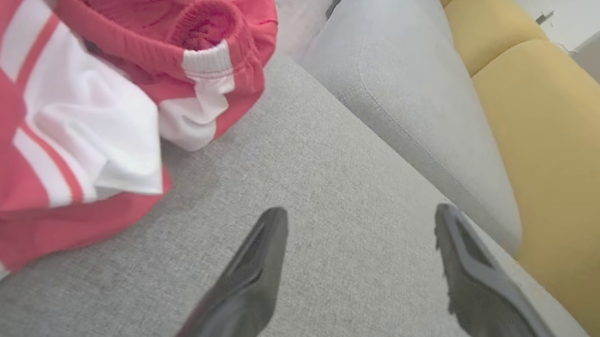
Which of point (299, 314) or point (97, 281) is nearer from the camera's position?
point (97, 281)

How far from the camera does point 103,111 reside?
15.4 centimetres

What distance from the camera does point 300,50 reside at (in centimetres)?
139.2

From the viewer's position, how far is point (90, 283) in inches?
6.43

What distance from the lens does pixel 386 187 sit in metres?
0.364

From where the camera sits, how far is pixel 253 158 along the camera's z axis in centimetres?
26.3

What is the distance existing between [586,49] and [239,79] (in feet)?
6.645

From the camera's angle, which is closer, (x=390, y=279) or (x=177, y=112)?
(x=177, y=112)

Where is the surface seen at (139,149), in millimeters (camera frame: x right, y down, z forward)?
(-61, -7, 157)

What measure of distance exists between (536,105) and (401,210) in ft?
3.381

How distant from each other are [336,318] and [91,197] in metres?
0.155

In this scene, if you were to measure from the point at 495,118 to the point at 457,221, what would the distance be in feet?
4.379

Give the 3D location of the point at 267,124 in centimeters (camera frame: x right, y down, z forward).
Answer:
(-2.4, -3.3, 29.7)

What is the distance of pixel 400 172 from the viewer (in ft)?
1.381

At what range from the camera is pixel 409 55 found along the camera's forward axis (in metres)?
0.841

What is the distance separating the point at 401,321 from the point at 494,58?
5.274 ft

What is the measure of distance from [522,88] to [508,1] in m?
0.950

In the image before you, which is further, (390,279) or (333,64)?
(333,64)

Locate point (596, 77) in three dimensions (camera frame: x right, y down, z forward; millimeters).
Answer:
(1240, -392, 1423)

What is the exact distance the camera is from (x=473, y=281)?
72mm

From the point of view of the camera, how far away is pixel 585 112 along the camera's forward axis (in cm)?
93.8

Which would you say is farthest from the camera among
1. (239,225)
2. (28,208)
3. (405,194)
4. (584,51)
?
(584,51)

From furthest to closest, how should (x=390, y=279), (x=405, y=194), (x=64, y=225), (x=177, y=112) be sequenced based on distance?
(x=405, y=194) → (x=390, y=279) → (x=177, y=112) → (x=64, y=225)
